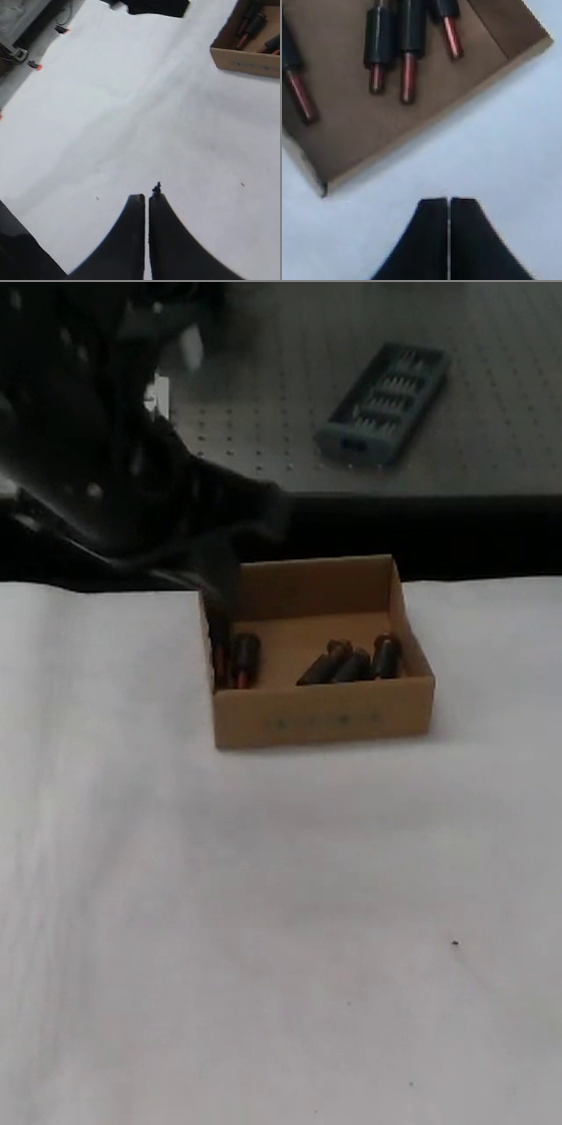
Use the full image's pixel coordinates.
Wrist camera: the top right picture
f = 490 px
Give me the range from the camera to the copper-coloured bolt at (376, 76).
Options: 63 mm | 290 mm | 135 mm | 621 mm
290 mm
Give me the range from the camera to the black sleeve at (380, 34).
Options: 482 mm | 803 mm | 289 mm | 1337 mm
289 mm
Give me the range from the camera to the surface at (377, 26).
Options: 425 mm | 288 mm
288 mm
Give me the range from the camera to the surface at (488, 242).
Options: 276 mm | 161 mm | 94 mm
94 mm
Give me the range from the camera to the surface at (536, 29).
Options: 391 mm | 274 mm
274 mm
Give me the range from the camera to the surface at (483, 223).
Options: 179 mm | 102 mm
102 mm
